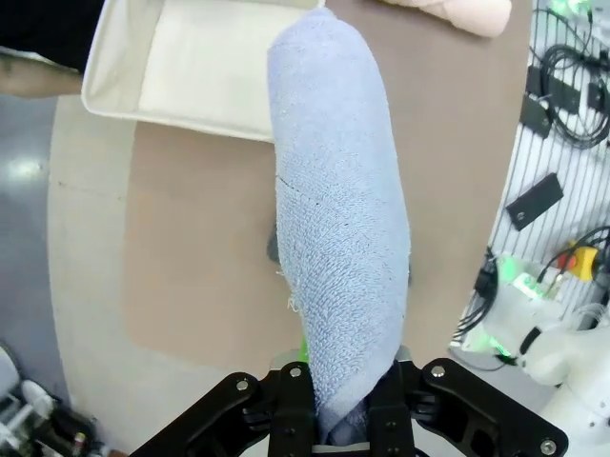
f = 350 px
Input: Depth to the surface at (x=128, y=416), please.
Output: 1.805 m.
Input: Please report the distance between the lens and the surface at (x=398, y=302).
Output: 0.116 m.
Input: Range to the surface at (x=515, y=344)?
Output: 0.541 m.
Input: The surface at (x=139, y=384) is how far from the camera?
Output: 1.713 m.
Input: Give me the range from the camera to the surface at (x=259, y=280).
Output: 0.549 m.
Input: distance camera the surface at (x=498, y=142)
Output: 0.466 m.
